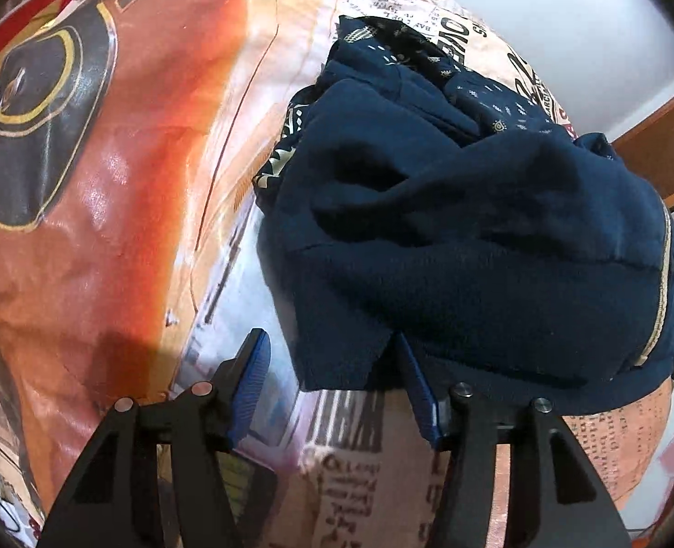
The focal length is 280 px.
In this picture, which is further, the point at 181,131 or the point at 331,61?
the point at 331,61

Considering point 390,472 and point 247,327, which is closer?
point 390,472

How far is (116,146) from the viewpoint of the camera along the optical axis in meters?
0.082

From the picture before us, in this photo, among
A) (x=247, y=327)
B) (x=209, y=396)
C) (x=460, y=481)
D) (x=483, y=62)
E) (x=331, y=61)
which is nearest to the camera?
(x=460, y=481)

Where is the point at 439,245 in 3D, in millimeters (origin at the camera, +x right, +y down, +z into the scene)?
(37, -10, 98)

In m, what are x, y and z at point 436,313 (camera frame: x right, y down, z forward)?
(0.036, 0.015, 0.097)

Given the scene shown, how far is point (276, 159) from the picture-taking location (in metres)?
0.140

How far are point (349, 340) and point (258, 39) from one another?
0.634 ft

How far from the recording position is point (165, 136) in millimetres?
104

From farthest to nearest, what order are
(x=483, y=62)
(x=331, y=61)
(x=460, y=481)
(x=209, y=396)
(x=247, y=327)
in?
1. (x=483, y=62)
2. (x=331, y=61)
3. (x=247, y=327)
4. (x=209, y=396)
5. (x=460, y=481)

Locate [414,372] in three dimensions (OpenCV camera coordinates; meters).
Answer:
(0.026, 0.033, 0.089)

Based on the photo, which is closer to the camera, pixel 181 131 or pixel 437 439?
pixel 437 439

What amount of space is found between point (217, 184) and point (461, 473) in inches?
5.80

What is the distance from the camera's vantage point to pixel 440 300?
9.5 centimetres

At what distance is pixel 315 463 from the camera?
9.9cm

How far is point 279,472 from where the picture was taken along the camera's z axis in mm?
96

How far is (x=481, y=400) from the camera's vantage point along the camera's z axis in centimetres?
6.8

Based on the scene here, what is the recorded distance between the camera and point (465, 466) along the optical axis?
0.157 ft

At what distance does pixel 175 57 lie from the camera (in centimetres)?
9.5

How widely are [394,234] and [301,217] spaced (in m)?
0.039

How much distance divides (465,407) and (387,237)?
6.8cm

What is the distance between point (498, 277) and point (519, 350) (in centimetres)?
3.1

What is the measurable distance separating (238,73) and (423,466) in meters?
0.223
